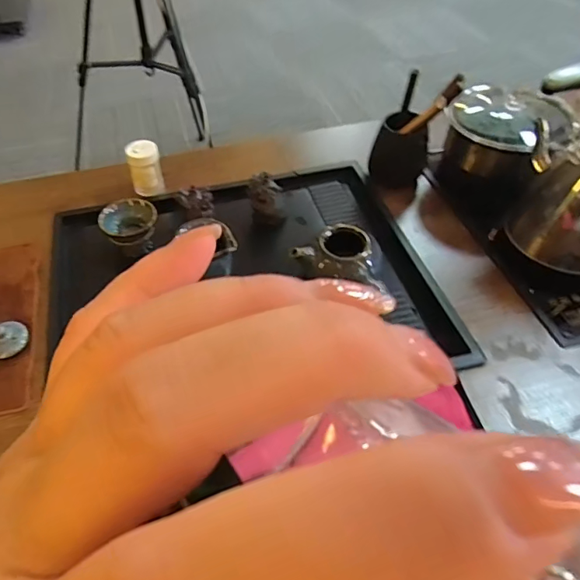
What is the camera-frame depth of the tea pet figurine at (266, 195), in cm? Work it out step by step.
Opposite edges: (262, 171), (275, 226)
Physical size across the line of sight ≈ 7.9 cm
Size in the image = √((275 − 262)² + (226 − 171)²) = 57 px
Focal length ≈ 470 px
Depth = focal length × physical size / size in the image = 470 × 7.9 / 57 = 65.1 cm
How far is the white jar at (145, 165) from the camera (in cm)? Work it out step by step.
Opposite edges: (139, 139), (150, 196)
Physical size across the line of sight ≈ 8.9 cm
Size in the image = √((150 − 139)² + (196 − 139)²) = 58 px
Depth = focal length × physical size / size in the image = 470 × 8.9 / 58 = 72.1 cm
